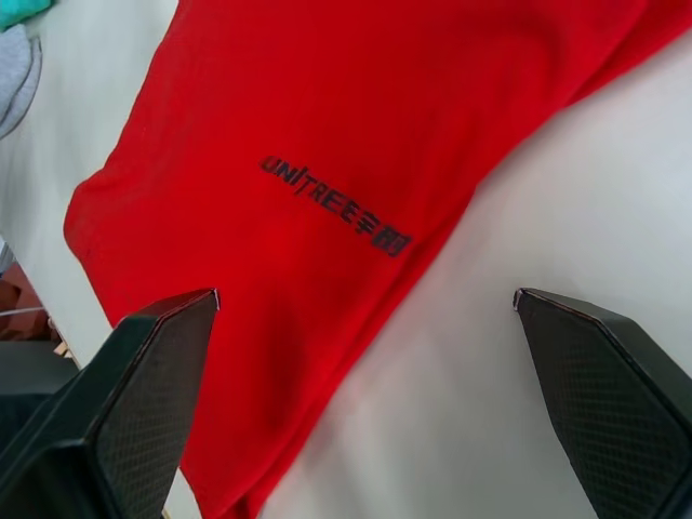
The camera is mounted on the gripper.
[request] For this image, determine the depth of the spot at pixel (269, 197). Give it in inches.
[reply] 5.4 in.
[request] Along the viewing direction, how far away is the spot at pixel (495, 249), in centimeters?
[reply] 10.7 cm.
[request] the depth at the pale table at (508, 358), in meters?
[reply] 0.102 m.
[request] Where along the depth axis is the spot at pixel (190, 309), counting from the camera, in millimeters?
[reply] 85 mm.
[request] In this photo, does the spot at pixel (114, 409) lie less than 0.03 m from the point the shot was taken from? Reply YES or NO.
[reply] NO.
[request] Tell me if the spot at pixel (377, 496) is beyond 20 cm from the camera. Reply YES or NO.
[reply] NO.
